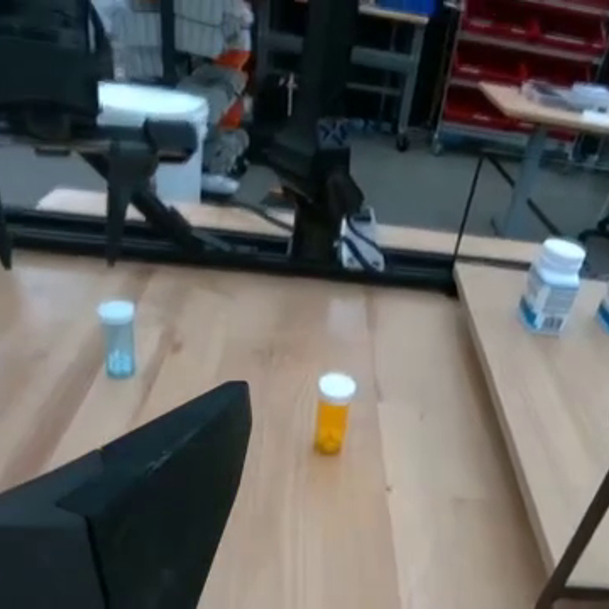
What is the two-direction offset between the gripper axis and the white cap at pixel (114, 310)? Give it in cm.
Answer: left: 21.7 cm and down: 9.6 cm
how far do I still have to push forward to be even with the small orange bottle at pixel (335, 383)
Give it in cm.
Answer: 25.4 cm
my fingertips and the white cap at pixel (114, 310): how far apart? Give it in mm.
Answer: 384 mm
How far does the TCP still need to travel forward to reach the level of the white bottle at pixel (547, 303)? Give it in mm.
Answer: 381 mm
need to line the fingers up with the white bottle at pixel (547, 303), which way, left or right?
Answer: right
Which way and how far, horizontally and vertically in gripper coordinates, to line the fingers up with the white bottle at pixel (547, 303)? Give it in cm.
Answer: right: 14.6 cm and down: 12.0 cm
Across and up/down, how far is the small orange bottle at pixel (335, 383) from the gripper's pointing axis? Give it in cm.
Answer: left: 4.1 cm and down: 13.4 cm
